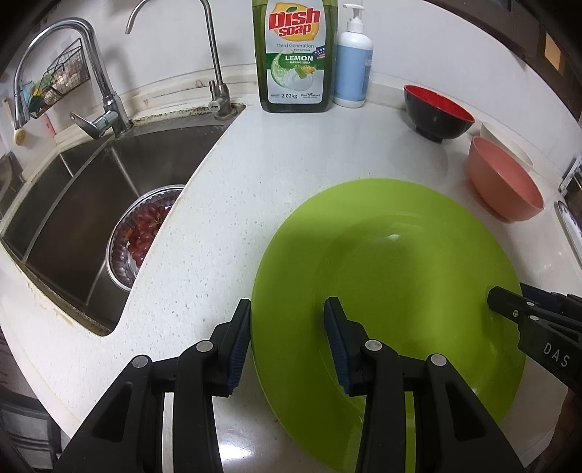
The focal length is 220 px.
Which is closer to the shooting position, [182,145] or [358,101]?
[358,101]

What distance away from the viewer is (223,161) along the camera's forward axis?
0.22m

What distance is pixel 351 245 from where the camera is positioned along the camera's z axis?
0.15 meters

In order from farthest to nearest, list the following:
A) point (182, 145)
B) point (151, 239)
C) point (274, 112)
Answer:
1. point (182, 145)
2. point (151, 239)
3. point (274, 112)

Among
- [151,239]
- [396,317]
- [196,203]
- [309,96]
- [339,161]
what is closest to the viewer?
[396,317]

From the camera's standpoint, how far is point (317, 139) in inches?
9.65

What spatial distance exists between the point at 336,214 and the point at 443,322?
0.11 metres

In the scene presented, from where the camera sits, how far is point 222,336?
0.09 metres

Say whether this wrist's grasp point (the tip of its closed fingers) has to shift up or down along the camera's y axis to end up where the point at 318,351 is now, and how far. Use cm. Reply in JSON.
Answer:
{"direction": "down", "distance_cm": 1.9}

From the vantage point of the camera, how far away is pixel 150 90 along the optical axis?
1.151ft

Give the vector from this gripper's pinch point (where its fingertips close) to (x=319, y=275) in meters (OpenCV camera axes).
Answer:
(0.019, -0.018, 0.002)

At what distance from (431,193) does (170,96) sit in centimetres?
52.3

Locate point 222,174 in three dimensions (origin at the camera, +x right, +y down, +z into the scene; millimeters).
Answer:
(-67, -73, 211)

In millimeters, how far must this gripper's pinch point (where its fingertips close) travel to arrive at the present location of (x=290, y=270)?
22

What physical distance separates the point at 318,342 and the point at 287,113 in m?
0.31

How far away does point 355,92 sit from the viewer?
280mm

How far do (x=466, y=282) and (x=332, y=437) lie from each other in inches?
5.78

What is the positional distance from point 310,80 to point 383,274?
0.876ft

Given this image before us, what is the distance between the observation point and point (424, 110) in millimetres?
219

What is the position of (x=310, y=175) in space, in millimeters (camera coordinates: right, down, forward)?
(21, -69, 207)

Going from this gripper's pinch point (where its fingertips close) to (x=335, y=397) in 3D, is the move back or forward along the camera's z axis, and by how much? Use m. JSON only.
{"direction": "back", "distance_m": 0.040}

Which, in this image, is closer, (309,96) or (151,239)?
(309,96)

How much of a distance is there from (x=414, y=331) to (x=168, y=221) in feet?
0.70

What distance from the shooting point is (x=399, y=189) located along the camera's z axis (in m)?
0.16

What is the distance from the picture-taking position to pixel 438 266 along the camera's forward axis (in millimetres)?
143

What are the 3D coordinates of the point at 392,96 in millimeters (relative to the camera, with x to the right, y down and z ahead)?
(192, -279, 312)
